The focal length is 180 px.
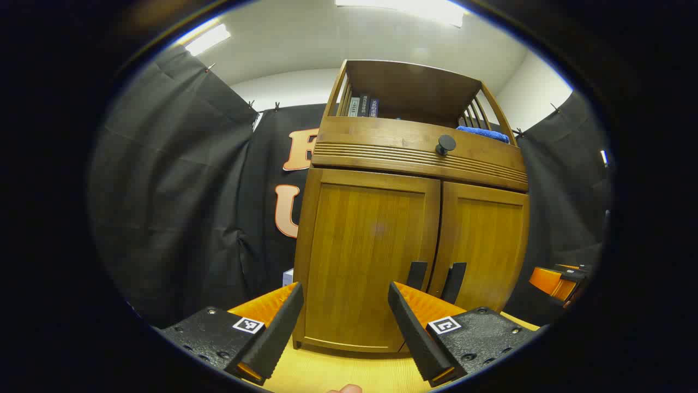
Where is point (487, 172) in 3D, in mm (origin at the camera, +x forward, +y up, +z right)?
(267, 61, 283)

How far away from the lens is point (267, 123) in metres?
0.980

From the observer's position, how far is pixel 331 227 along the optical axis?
12.54 inches

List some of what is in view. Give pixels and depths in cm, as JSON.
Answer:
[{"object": "wooden double-door shoe cabinet", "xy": [414, 218], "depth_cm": 29.7}]

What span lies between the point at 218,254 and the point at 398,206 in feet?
3.033

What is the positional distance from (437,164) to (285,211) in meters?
0.798

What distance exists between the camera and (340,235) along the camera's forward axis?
0.315 meters

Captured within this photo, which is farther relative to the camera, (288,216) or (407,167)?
(288,216)

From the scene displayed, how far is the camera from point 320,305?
29.7 cm

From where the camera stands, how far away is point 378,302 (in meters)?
0.281

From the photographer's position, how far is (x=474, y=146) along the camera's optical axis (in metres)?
0.285

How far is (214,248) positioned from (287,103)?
1.203 meters

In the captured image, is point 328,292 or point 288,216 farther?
point 288,216

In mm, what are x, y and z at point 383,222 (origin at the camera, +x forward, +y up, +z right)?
(307, -48, 64)

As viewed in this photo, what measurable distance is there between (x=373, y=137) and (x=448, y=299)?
0.386 metres

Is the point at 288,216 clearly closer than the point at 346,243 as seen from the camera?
No

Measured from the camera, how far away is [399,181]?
311mm

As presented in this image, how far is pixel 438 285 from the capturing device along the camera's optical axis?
0.856ft
